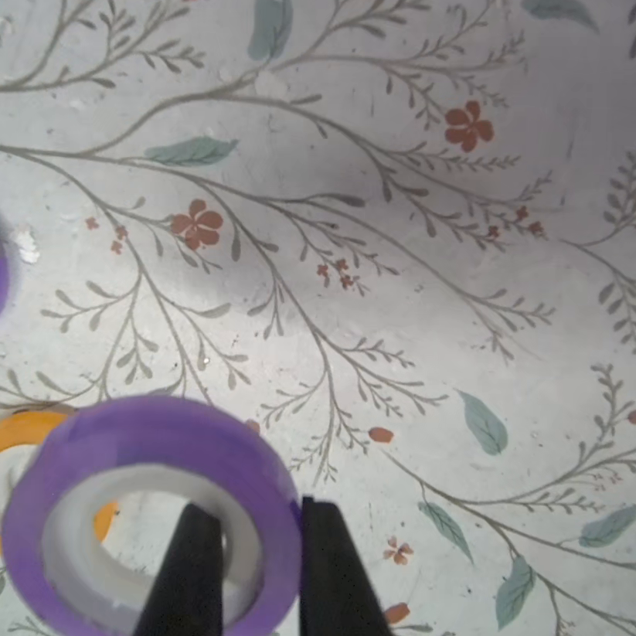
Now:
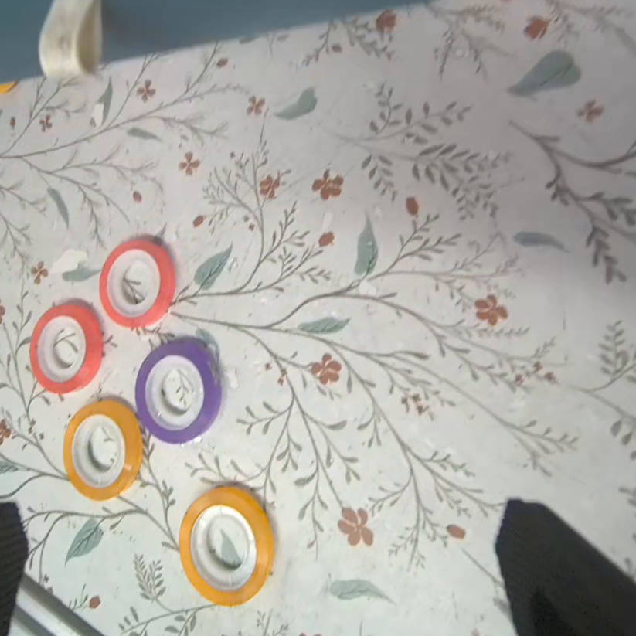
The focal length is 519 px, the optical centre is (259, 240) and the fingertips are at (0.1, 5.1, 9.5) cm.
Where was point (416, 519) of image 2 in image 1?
[329, 425]
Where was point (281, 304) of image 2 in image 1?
[110, 111]
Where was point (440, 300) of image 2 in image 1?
[393, 108]
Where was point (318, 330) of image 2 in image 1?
[180, 160]
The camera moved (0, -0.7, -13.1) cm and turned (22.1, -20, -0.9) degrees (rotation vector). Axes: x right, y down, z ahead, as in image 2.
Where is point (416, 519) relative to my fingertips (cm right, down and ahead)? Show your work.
Match in image 1: (329, 425)
Lens distortion: small
Without the rotation = (329, 425) rotated by (-22.1, 20, 0.9) degrees = (580, 761)
Parallax in y = 761 - 519 = 242 px
Pixels from centre = 761 - 240 = 521 px
Depth = (focal length * move down - pixels from centre * move ahead) / parallax = (519 * (-0.7) - 521 * (-13.1)) / 242 = (-363.3 - (-6825.1)) / 242 = 6461.8 / 242 = 26.7 cm
Right of the camera ≈ 8.1 cm
Down from the camera ≈ 13.4 cm
From the fingertips = (right, down, depth) - fingertips = (8.1, 13.4, 26.7) - (0.1, 5.1, 9.5) = (8.0, 8.3, 17.2) cm
Between the fingers? no
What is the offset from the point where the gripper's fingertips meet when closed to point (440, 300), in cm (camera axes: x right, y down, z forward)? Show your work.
Match in image 1: (393, 108)
Lens distortion: small
Without the rotation = (393, 108) rotated by (-22.1, 20, 0.9) degrees = (612, 313)
Parallax in x = 612 - 440 = 172 px
Pixels from centre = 612 - 259 = 353 px
Depth = (focal length * move right - pixels from centre * move ahead) / parallax = (519 * 0 - 353 * (-13.1)) / 172 = (0 - (-4624.3)) / 172 = 4624.3 / 172 = 26.9 cm
Right of the camera ≈ 9.4 cm
Down from the camera ≈ 2.9 cm
From the fingertips = (right, down, depth) - fingertips = (9.4, 2.9, 26.9) - (0.1, 5.1, 9.5) = (9.3, -2.2, 17.4) cm
Between the fingers? no
